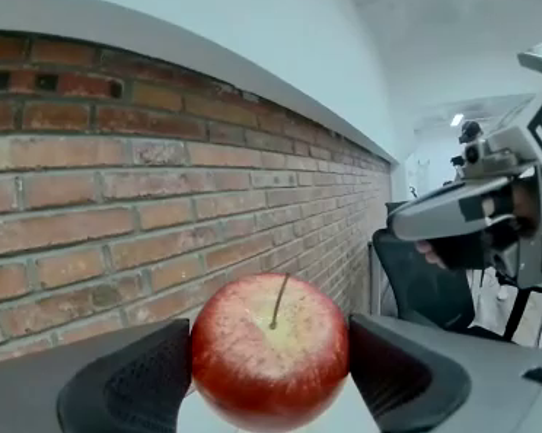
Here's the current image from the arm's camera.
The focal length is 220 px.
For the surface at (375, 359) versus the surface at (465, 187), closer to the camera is the surface at (375, 359).
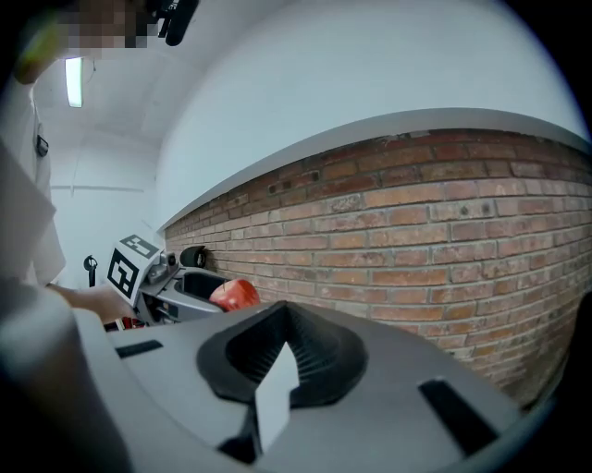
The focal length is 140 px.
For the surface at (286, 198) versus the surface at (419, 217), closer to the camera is the surface at (419, 217).
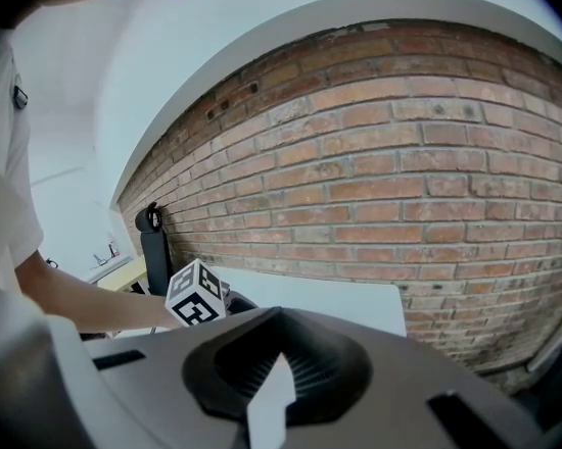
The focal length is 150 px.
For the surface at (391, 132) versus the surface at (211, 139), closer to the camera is the surface at (391, 132).
